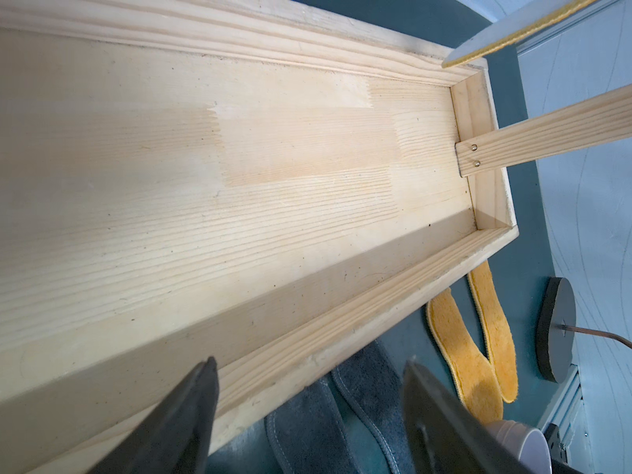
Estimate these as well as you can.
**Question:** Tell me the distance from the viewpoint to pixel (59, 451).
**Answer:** Roughly 136 mm.

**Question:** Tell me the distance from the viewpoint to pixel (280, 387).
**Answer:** Roughly 157 mm.

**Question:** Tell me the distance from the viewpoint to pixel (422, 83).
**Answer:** Roughly 346 mm.

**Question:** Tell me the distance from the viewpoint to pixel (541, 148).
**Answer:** Roughly 316 mm.

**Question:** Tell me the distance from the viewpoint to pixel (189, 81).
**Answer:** Roughly 181 mm.

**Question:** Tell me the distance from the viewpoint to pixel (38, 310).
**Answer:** Roughly 133 mm.

